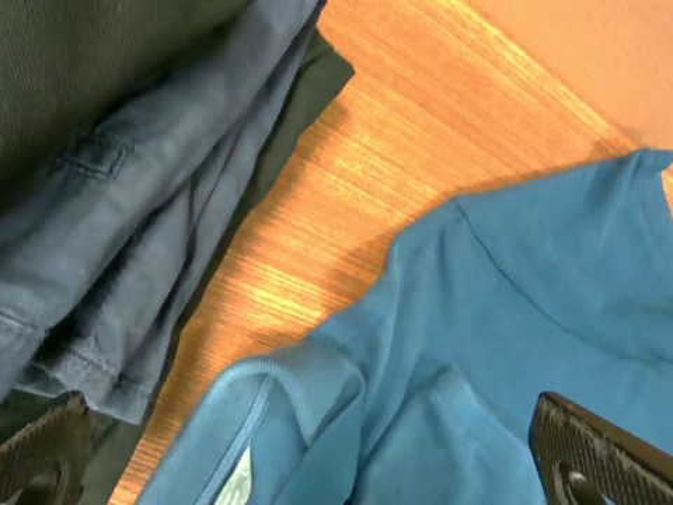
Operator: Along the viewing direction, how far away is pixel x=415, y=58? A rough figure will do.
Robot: approx. 0.31 m
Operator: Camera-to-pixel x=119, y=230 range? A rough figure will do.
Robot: approx. 0.15 m
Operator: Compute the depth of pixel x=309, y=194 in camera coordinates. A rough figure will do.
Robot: approx. 0.27 m
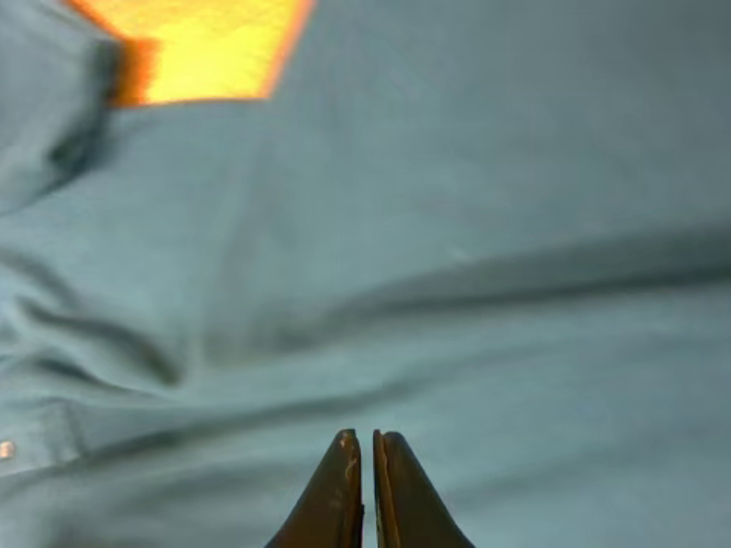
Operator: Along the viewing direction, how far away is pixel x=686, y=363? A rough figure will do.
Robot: approx. 0.21 m
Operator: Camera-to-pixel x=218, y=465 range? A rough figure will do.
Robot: approx. 0.29 m
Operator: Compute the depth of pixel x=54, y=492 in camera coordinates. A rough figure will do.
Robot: approx. 0.34 m
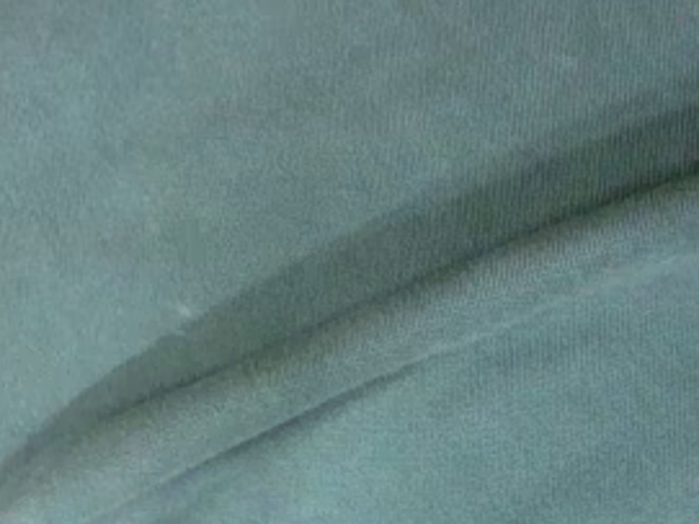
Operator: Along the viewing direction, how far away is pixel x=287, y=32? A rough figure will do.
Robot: approx. 0.25 m
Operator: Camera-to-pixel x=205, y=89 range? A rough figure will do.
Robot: approx. 0.25 m
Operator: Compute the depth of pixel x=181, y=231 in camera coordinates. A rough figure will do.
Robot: approx. 0.26 m
